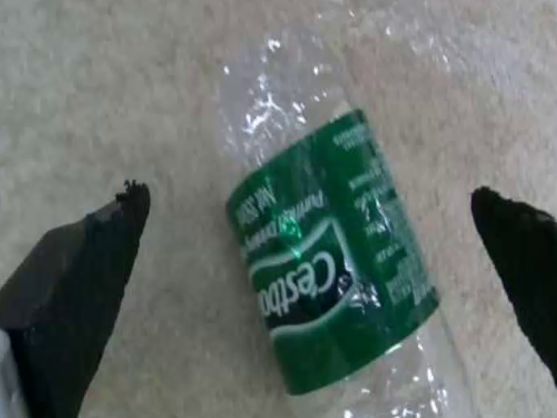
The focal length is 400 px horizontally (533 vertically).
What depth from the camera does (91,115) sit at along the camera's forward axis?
158mm

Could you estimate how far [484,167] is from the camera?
0.243 m

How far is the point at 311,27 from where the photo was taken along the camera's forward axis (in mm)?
224

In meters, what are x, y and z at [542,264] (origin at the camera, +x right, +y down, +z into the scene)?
(0.064, 0.010, 0.095)

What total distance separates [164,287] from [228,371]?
0.109 ft

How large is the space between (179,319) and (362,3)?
0.186 meters

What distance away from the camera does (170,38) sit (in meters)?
0.185

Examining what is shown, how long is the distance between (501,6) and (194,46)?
0.864 feet

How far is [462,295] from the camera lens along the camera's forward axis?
0.202 meters

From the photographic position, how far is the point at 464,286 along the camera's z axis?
0.205 m

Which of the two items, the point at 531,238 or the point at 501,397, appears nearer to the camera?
the point at 531,238

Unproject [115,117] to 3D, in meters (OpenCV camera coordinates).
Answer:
(-0.067, -0.028, 0.162)

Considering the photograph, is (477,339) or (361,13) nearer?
(477,339)

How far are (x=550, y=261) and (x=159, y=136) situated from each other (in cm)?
14.0

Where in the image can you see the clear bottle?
(333, 264)

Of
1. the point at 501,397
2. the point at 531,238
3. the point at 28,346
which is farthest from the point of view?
the point at 501,397

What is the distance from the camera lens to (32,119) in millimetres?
149

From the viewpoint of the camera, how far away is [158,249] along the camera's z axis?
0.152 metres
